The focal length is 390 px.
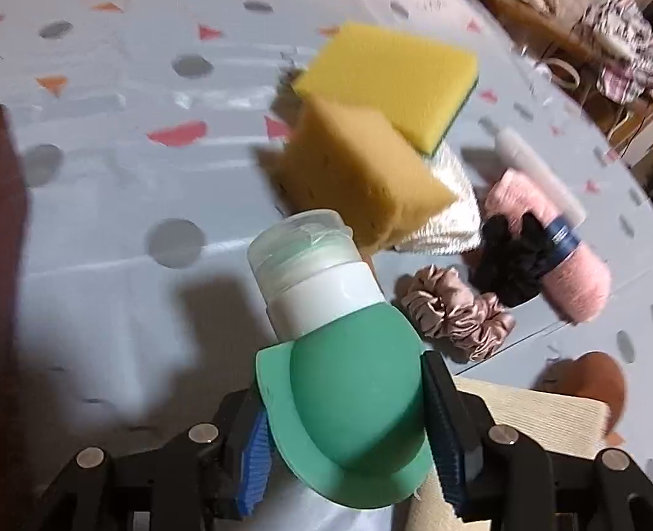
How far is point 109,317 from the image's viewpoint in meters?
0.150

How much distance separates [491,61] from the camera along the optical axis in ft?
1.409

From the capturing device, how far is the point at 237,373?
160mm

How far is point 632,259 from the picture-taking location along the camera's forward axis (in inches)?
13.28

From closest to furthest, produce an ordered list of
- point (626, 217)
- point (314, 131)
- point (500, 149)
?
point (314, 131) → point (500, 149) → point (626, 217)

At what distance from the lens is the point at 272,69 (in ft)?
0.904

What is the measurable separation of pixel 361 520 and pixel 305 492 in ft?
0.094

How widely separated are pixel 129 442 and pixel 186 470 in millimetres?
81

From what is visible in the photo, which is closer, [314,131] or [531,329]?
[314,131]

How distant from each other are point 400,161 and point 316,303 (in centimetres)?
9.9

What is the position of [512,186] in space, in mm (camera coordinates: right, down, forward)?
(134, -57, 254)

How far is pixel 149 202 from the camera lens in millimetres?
185

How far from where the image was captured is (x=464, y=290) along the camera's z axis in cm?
19.0

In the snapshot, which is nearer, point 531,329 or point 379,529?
point 379,529

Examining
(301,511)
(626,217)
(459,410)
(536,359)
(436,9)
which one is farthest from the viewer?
(436,9)

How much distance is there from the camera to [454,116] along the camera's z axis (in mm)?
213

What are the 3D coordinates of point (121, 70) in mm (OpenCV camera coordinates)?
(-148, -136, 223)

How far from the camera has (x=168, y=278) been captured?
0.170 metres

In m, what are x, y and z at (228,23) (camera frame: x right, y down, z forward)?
(-0.091, -0.215, 0.293)

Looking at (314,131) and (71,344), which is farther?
(314,131)

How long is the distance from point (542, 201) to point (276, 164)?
0.622 feet

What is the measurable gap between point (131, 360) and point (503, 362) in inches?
7.80

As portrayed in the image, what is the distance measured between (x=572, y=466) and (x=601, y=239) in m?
0.352
